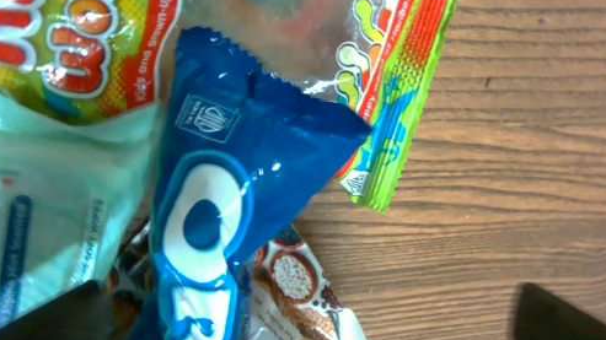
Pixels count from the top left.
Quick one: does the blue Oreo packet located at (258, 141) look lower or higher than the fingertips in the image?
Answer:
higher
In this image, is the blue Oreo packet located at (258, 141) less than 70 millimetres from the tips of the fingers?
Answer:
yes
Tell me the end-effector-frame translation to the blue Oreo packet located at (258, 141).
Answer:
left 12 millimetres, up 31 millimetres, forward 27 millimetres
